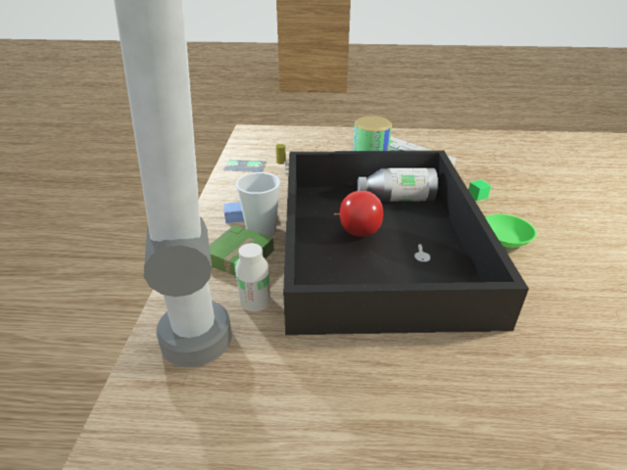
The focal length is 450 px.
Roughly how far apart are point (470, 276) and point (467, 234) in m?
0.076

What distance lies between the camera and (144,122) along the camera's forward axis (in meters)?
0.392

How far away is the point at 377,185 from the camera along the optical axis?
828mm

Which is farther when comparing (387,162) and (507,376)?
(387,162)

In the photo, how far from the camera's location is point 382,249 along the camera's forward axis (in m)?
0.739

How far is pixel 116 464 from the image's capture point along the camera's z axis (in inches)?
17.79

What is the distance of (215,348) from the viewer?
544 mm

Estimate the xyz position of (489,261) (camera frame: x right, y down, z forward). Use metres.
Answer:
(0.248, 0.038, 0.641)

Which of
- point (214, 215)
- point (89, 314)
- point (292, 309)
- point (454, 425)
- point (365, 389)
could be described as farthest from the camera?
point (89, 314)

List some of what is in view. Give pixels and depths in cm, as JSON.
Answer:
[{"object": "bottle", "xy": [401, 184], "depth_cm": 82.2}, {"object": "card", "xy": [245, 165], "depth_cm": 98.8}, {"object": "bowl", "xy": [511, 230], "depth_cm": 77.9}]

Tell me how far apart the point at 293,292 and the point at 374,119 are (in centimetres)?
49.7

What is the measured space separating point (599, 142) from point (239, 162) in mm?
860

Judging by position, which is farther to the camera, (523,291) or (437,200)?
(437,200)

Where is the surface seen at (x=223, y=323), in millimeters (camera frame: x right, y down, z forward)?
(-111, 109, 560)

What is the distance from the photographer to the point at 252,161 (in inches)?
39.67

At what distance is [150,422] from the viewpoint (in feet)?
1.606

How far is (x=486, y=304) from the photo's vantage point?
56.8cm

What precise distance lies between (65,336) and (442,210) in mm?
1292
